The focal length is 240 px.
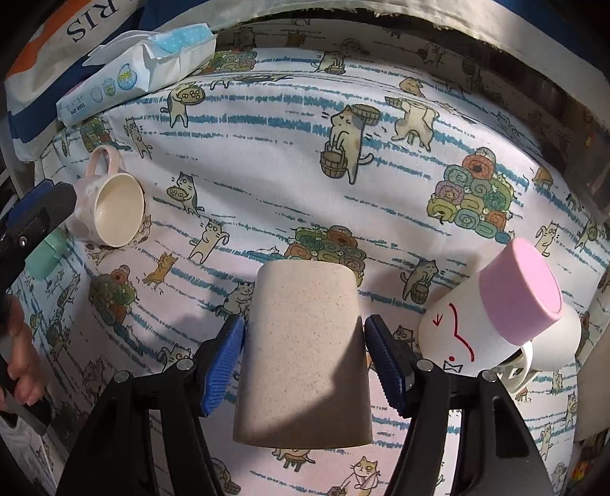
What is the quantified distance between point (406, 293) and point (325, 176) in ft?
0.42

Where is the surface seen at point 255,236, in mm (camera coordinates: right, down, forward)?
(-48, -20, 221)

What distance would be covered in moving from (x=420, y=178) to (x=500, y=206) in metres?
0.07

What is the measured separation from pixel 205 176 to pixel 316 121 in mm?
109

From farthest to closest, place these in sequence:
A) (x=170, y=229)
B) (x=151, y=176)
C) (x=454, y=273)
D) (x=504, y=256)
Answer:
(x=170, y=229) → (x=151, y=176) → (x=454, y=273) → (x=504, y=256)

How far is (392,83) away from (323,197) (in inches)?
4.82

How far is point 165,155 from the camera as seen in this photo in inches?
6.75

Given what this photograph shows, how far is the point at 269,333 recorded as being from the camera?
0.10 m

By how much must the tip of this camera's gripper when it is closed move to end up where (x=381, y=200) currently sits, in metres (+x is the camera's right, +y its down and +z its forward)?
(0.052, -0.076, 0.026)

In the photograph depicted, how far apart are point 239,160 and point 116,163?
165mm

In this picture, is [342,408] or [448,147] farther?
[448,147]

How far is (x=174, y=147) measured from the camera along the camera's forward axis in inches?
6.31

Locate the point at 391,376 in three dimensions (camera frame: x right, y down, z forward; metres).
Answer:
(0.033, 0.045, 0.076)

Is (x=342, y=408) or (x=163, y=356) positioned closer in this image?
(x=342, y=408)

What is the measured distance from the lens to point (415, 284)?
0.656 ft

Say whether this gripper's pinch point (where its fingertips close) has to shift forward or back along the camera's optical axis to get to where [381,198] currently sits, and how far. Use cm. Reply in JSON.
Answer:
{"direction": "forward", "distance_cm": 2.4}

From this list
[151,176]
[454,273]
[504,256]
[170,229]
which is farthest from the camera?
[170,229]

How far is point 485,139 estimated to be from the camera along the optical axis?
0.340 feet

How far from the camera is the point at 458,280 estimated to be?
177mm

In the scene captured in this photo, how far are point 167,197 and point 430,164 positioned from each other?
241mm

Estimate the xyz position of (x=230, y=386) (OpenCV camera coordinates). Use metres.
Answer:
(-0.053, 0.092, 0.144)

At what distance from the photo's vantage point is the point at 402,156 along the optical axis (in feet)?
0.42

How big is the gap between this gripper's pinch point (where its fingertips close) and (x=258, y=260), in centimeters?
10.4

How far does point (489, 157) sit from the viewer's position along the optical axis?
0.352 ft

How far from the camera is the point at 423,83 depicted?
0.15 m

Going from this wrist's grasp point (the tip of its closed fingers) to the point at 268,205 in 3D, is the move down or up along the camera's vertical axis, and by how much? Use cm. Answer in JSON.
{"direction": "up", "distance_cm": 7.9}
